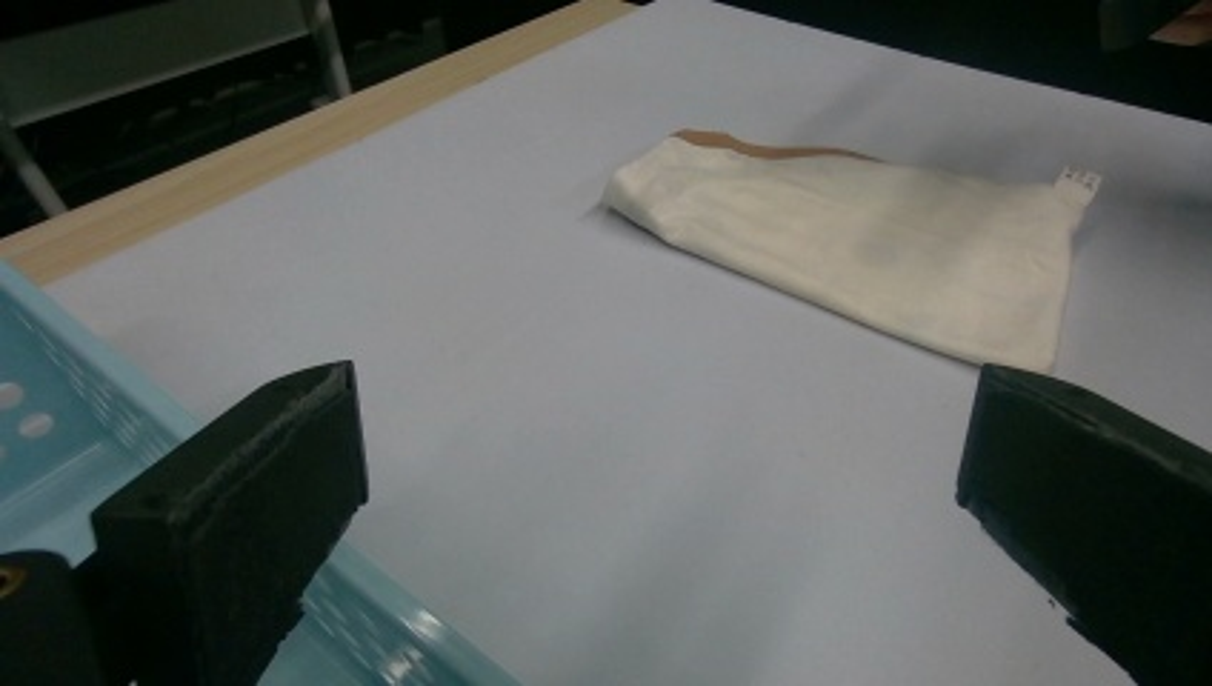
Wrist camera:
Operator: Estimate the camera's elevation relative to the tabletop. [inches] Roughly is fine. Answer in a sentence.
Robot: The camera is 8 inches above the tabletop.
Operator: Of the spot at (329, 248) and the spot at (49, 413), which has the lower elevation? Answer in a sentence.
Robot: Of the spot at (329, 248) and the spot at (49, 413), the spot at (329, 248) is lower.
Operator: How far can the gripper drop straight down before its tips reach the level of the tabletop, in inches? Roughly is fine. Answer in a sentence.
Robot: To bring its tips level with the tabletop, the hand must descend 5 inches.
